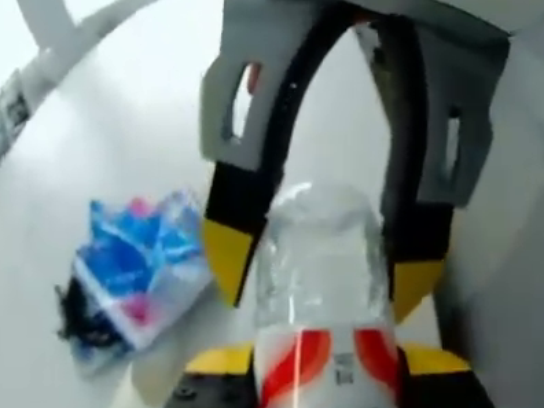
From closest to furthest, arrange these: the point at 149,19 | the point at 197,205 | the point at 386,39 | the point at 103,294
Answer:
the point at 386,39, the point at 103,294, the point at 197,205, the point at 149,19

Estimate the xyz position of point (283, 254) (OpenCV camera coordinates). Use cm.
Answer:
(0.4, 1.7, 9.6)

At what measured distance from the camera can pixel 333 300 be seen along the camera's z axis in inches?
3.21

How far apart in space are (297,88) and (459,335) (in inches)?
8.15

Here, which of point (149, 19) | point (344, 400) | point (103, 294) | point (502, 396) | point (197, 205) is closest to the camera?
point (344, 400)

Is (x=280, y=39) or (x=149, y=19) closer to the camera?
(x=280, y=39)

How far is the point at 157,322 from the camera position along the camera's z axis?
0.186 meters

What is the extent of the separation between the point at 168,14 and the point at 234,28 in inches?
49.07

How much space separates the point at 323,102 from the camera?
34.6cm

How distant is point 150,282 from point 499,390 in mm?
259

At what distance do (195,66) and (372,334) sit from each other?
1.848 feet

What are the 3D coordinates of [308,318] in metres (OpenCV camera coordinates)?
(0.010, 0.032, 0.079)

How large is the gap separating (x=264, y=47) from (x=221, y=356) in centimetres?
10.4

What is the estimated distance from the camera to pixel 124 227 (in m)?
0.230

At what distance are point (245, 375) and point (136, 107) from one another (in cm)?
52.3

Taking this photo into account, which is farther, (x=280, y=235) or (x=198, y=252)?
(x=198, y=252)

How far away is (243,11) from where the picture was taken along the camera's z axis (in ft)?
0.250

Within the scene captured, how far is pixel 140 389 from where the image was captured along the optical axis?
0.146 m

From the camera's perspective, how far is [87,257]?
0.233m

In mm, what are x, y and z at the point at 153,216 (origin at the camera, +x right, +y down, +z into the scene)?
(-118, 10, 272)

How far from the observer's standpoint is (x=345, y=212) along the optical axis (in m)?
0.105

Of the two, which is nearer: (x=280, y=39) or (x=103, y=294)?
(x=280, y=39)

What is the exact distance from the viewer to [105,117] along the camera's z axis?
0.507 meters
